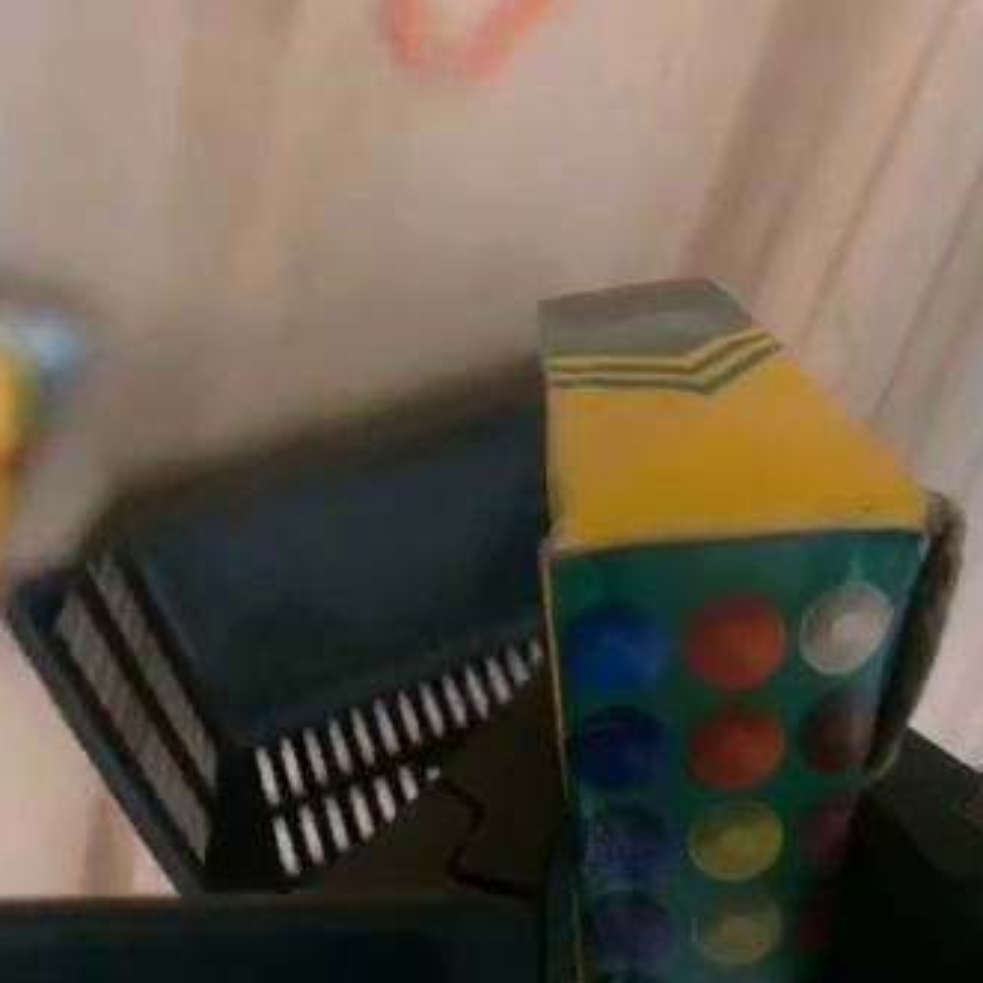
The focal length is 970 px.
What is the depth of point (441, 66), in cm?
20.9
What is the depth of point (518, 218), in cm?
23.3
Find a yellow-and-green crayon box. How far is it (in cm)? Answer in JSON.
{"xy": [749, 536], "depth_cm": 6.2}
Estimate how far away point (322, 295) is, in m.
0.223
